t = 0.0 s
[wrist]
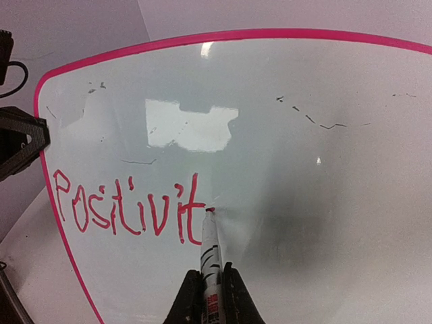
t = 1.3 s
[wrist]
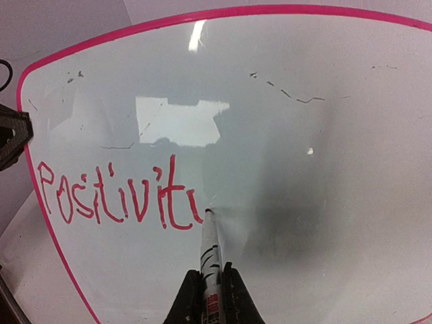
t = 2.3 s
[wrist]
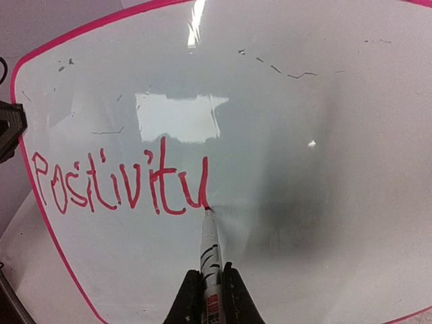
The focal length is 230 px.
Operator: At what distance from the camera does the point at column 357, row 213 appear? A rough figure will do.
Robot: 13cm
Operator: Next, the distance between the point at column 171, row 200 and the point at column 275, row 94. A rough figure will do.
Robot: 9cm
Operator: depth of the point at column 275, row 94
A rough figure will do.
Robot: 12cm
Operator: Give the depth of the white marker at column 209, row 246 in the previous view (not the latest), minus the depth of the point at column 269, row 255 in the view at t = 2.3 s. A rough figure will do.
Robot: -4cm
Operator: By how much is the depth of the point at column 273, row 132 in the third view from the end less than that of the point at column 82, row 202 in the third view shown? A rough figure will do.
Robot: 3cm
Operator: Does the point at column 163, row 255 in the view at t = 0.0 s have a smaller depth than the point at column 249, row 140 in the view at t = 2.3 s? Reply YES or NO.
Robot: NO
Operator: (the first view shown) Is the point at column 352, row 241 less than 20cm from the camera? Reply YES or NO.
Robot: YES
